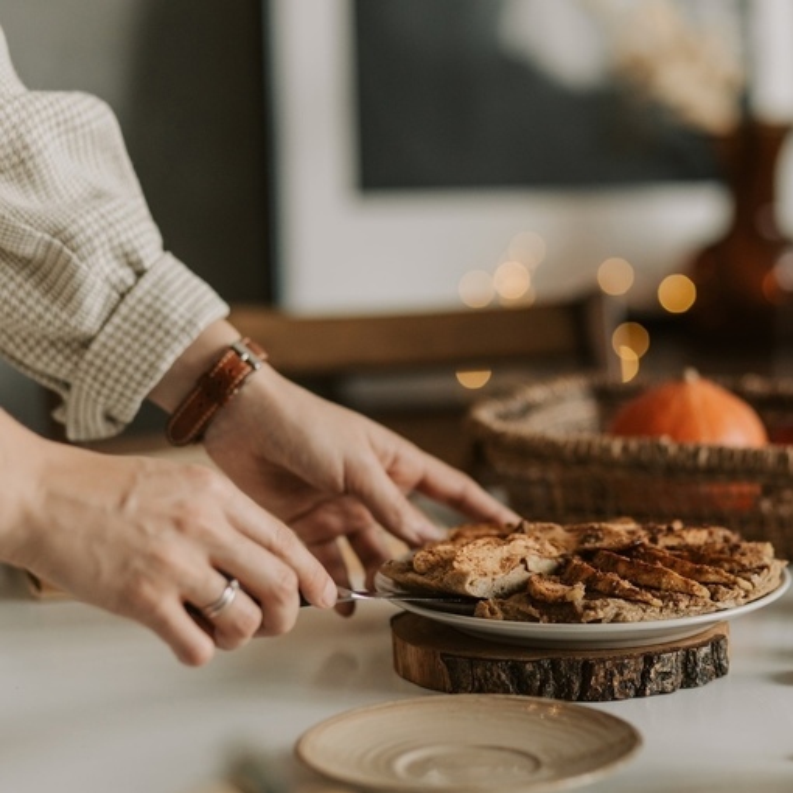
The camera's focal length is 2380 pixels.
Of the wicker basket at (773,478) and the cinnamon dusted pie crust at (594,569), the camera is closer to the cinnamon dusted pie crust.
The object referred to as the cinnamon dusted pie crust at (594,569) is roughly 0.23 m long.
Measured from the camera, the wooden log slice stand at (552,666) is 1.29 m away.
